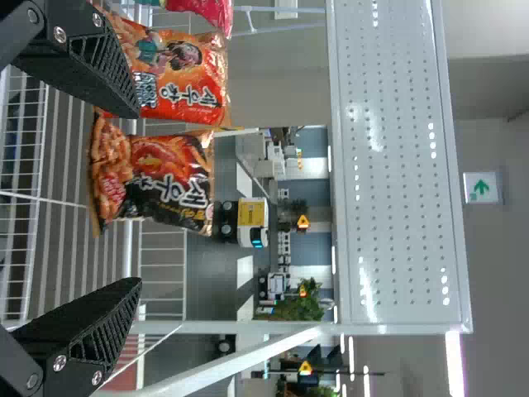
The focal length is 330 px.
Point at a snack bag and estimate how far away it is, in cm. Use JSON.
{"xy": [178, 69], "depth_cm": 49.6}
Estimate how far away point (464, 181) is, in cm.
231.6
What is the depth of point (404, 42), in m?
0.542
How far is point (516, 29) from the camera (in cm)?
150.3
